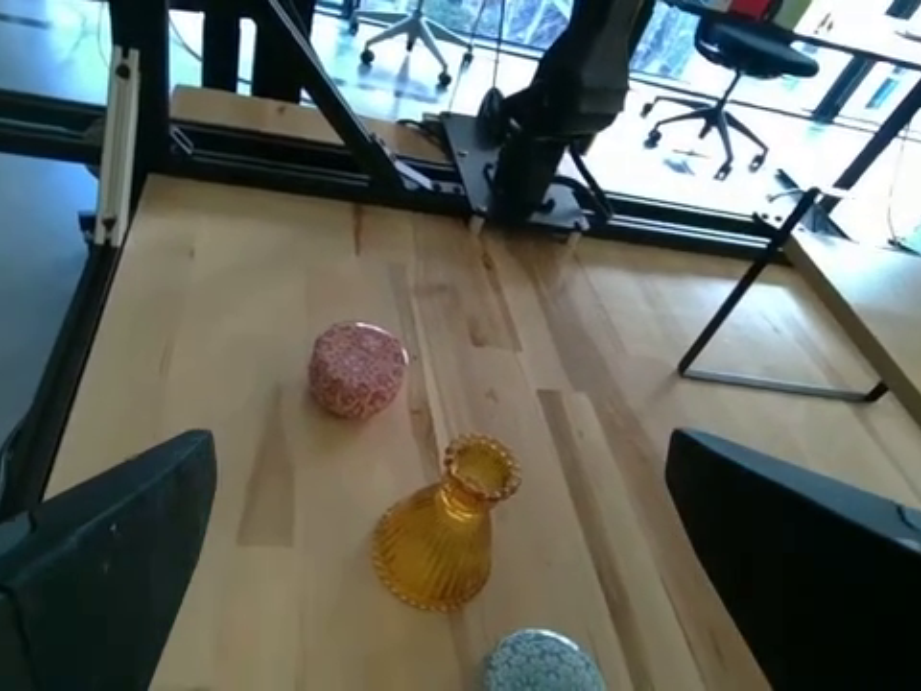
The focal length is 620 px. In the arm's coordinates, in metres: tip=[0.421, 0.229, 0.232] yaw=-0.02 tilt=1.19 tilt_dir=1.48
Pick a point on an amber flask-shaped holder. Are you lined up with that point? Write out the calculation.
Amber flask-shaped holder: at (432, 530)
Where the gripper would land if lowered straight down: below the picture
Gap right in the picture: about 0.045 m
Gap up in the picture: about 0.108 m
Picture right, in the arm's axes = (cos(yaw), sin(yaw)) = (cos(-0.02), sin(-0.02)) = (1.000, -0.020)
Picture up, in the arm's axes = (-sin(yaw), cos(yaw)) = (0.020, 1.000)
Move = gap right * picture right + gap up * picture up = 0.045 * (1.000, -0.020) + 0.108 * (0.020, 1.000) = (0.047, 0.107) m
Goal = tip + move = (0.421, 0.229) + (0.047, 0.107) = (0.468, 0.336) m
Length of the move = sqrt(0.047^2 + 0.107^2) = 0.117 m
Lined up (within 0.02 m)? 0.117 >= 0.02, so no
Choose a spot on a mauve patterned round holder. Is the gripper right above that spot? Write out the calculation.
Mauve patterned round holder: at (355, 371)
Where the gripper would land if lowered straight down: below the picture
Gap right in the picture: about -0.001 m
Gap up in the picture: about 0.213 m
Picture right, in the arm's axes = (cos(yaw), sin(yaw)) = (cos(-0.02), sin(-0.02)) = (1.000, -0.020)
Picture up, in the arm's axes = (-sin(yaw), cos(yaw)) = (0.020, 1.000)
Move = gap right * picture right + gap up * picture up = -0.001 * (1.000, -0.020) + 0.213 * (0.020, 1.000) = (0.003, 0.213) m
Goal = tip + move = (0.421, 0.229) + (0.003, 0.213) = (0.424, 0.442) m
Length of the move = sqrt(0.003^2 + 0.213^2) = 0.213 m
Lined up (within 0.02 m)? 0.213 >= 0.02, so no
